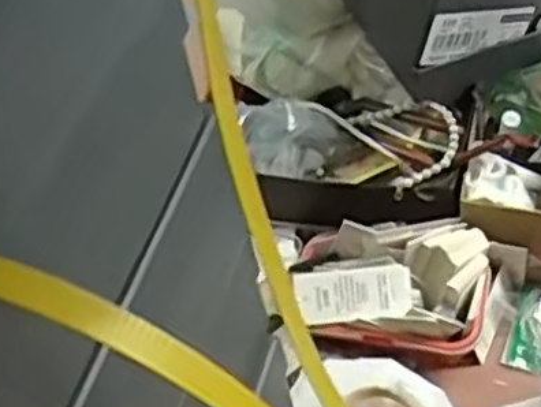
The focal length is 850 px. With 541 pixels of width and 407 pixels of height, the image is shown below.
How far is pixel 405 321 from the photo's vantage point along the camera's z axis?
26.66 inches

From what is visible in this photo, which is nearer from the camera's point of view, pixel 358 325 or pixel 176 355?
pixel 176 355

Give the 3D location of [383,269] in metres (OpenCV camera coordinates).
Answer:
(0.093, 0.054, 0.696)

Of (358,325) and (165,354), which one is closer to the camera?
(165,354)

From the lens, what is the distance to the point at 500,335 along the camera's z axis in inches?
28.71

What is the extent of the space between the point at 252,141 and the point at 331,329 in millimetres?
183

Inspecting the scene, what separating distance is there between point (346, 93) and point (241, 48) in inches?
4.26

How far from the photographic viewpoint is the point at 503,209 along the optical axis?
0.678 metres

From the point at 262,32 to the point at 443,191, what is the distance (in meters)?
0.231

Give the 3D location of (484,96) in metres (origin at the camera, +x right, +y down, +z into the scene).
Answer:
(0.191, -0.096, 0.742)

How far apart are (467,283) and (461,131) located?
0.131m

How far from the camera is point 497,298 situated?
71.6 cm

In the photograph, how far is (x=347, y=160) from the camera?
0.775m

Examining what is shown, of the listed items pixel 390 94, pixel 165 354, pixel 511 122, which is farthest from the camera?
pixel 390 94

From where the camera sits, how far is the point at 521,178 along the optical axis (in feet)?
2.322

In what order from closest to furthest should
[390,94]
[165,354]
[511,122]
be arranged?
[165,354], [511,122], [390,94]

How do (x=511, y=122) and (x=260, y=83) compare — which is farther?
(x=260, y=83)

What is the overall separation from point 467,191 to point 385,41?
0.202 metres

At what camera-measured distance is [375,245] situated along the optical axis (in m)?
0.696

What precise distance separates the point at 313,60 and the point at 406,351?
0.281m

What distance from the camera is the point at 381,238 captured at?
2.285 feet

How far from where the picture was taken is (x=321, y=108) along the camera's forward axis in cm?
76.5

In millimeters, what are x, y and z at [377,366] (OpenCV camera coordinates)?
(81, 123, 645)
